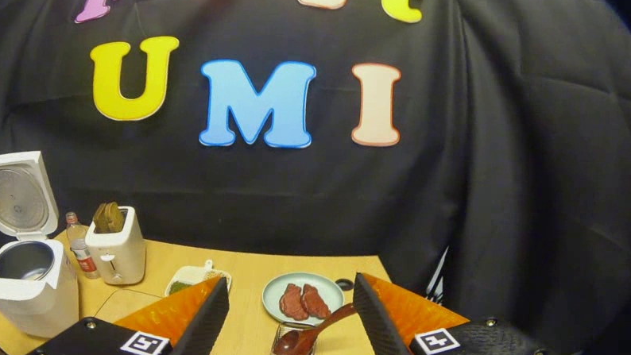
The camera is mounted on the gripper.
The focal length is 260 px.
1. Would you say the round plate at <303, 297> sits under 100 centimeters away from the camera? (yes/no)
Yes
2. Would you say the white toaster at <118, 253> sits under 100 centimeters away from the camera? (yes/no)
Yes
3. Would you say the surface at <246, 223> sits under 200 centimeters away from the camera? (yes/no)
Yes
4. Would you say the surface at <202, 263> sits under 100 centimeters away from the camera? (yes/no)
Yes
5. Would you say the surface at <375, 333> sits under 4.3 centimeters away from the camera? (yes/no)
No
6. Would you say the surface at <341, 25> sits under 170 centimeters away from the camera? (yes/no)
Yes
